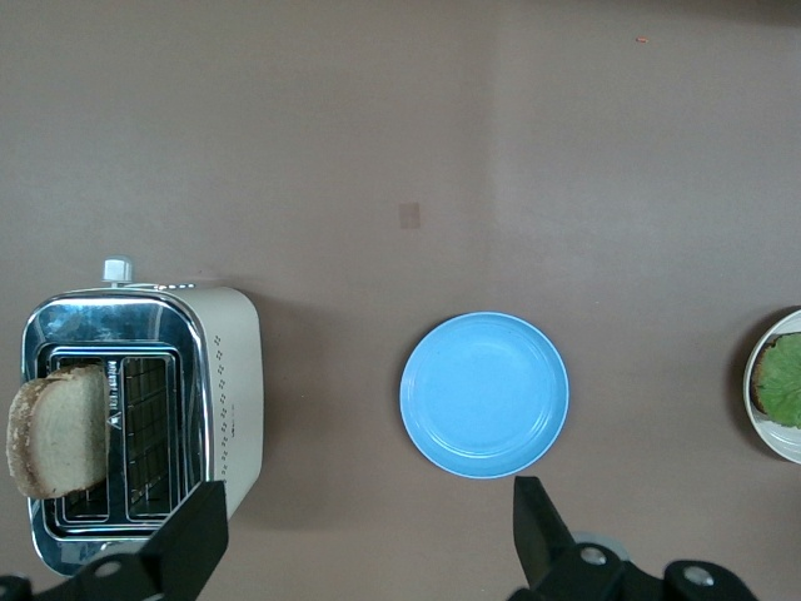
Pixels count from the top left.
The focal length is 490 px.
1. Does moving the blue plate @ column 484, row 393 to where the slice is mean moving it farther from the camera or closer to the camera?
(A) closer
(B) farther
A
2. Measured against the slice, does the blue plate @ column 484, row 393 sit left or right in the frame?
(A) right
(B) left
A
